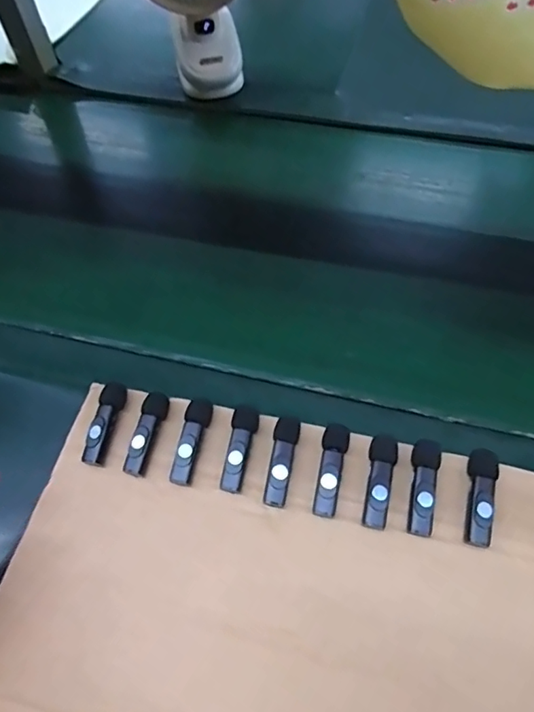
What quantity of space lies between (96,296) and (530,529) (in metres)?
0.47

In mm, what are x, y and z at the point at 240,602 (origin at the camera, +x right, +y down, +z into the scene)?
(-18, 162, 341)

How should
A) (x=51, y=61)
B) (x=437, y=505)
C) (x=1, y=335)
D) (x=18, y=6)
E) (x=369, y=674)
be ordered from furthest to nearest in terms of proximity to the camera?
(x=51, y=61)
(x=18, y=6)
(x=1, y=335)
(x=437, y=505)
(x=369, y=674)

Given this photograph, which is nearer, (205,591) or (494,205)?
(205,591)

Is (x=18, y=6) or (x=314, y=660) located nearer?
(x=314, y=660)

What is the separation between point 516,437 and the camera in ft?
1.43

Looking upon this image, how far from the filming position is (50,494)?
0.38 meters

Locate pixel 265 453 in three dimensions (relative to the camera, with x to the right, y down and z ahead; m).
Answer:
(-0.001, 0.071, 0.380)

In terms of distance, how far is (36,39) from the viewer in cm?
71.2

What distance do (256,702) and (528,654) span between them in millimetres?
166

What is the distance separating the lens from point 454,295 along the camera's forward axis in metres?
0.56

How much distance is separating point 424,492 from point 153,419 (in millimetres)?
201

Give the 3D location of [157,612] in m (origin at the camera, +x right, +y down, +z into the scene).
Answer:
(-0.071, 0.166, 0.338)

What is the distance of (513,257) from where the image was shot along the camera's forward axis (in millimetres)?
549

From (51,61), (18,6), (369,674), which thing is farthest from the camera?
(51,61)

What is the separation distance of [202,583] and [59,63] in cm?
74.9

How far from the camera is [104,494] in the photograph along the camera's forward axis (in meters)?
0.38

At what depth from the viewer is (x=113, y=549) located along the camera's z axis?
357 millimetres

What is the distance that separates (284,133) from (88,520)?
0.55 meters

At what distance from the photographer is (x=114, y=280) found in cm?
57.3

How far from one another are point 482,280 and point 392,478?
299mm

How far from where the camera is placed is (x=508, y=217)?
0.57 meters
